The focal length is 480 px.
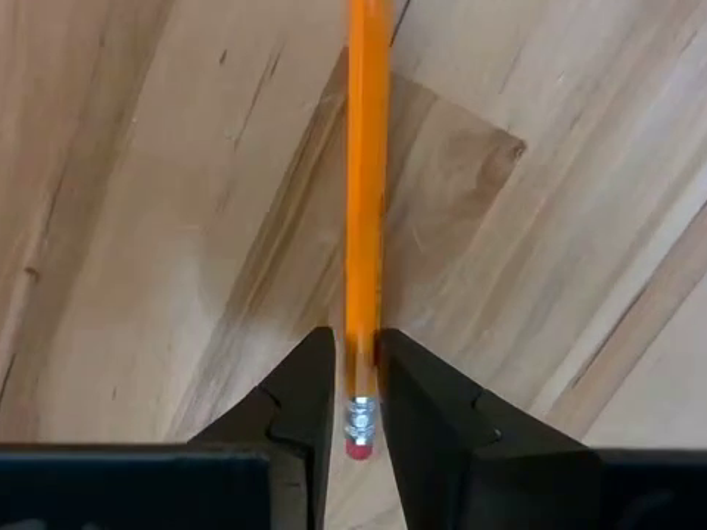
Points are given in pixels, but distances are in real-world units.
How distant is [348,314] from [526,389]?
2.18 inches

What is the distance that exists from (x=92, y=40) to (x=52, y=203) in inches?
1.36

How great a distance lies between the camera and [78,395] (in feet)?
0.38

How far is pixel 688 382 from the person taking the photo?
0.13 meters

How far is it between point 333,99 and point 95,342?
0.08 meters

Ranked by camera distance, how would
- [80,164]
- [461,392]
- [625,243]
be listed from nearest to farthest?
[461,392] → [80,164] → [625,243]

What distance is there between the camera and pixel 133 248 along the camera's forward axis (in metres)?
0.10

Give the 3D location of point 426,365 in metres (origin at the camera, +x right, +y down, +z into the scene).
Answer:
(0.013, 0.018, 0.085)

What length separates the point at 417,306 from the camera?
116 millimetres

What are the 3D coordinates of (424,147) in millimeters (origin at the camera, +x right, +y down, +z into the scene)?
(15, -25, 102)

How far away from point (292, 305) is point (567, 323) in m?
0.07

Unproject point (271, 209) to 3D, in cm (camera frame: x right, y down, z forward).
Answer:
(-1.8, -1.2, 10.3)

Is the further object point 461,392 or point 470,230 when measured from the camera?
point 470,230

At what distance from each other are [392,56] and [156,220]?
6.0cm

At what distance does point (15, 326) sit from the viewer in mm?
106

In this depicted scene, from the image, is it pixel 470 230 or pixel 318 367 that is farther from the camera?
pixel 470 230

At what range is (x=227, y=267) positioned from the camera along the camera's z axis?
0.11m

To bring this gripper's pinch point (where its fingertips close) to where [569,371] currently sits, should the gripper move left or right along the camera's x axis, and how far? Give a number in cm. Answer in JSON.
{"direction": "right", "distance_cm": 5.4}

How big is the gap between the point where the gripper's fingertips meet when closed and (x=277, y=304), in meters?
0.02

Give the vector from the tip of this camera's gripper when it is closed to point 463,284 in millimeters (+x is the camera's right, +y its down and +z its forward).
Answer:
(23, -15, 5)

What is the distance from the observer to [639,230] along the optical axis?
0.12 meters

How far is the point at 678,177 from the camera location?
0.11m

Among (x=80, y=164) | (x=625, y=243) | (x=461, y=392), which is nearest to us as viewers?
(x=461, y=392)

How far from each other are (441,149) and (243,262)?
50 mm

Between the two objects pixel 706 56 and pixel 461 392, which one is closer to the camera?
pixel 461 392

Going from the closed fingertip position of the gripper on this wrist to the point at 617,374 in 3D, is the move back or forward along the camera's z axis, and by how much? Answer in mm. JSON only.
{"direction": "forward", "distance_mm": 20}

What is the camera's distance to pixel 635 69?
10.1 centimetres
